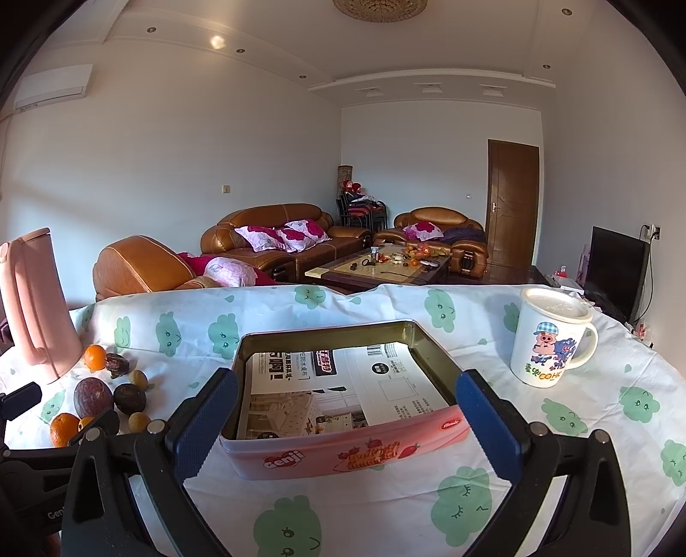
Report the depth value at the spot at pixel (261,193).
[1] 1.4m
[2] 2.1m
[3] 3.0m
[3]
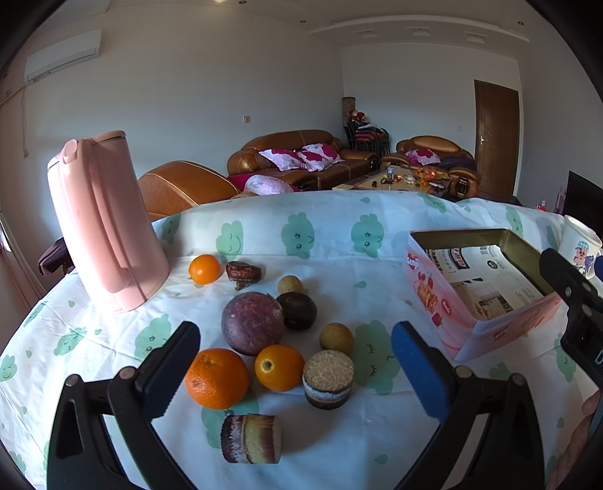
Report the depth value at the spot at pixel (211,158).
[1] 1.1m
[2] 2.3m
[2]
